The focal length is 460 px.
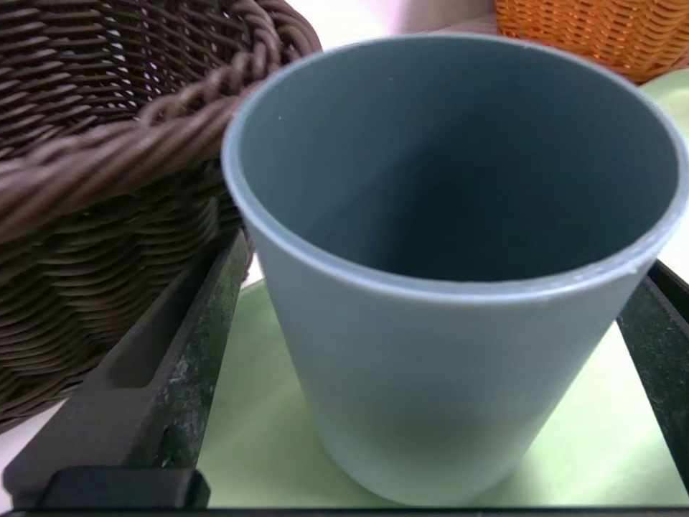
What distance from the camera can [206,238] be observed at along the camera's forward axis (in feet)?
0.433

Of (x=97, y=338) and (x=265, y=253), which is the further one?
(x=97, y=338)

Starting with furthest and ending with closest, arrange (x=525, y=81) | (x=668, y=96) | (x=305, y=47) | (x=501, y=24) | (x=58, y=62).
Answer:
(x=501, y=24), (x=668, y=96), (x=58, y=62), (x=305, y=47), (x=525, y=81)

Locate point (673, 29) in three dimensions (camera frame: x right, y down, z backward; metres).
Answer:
(0.175, -0.122, -0.231)

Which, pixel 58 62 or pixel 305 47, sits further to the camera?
pixel 58 62

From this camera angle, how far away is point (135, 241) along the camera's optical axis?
11.5 cm

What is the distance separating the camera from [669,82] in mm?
262

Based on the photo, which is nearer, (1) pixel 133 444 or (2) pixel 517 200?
(1) pixel 133 444

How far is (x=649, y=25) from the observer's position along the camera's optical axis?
9.18 inches

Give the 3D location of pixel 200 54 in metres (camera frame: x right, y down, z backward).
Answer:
(-0.057, -0.081, -0.186)

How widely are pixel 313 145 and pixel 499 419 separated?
66 mm

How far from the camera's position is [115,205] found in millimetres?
98

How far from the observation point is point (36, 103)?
9.22 inches

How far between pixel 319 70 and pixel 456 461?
0.083 metres

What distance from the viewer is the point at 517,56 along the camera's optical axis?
92mm

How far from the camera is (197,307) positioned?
91 millimetres

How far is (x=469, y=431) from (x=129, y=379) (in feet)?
0.192

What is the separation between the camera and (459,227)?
12.7cm

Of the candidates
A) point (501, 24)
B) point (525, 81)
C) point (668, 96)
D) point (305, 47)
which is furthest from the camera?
point (501, 24)

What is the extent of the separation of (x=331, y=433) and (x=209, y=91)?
0.266 ft

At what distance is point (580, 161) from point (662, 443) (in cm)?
10.4

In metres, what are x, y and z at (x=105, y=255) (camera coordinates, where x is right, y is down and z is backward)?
(-0.056, -0.001, -0.113)
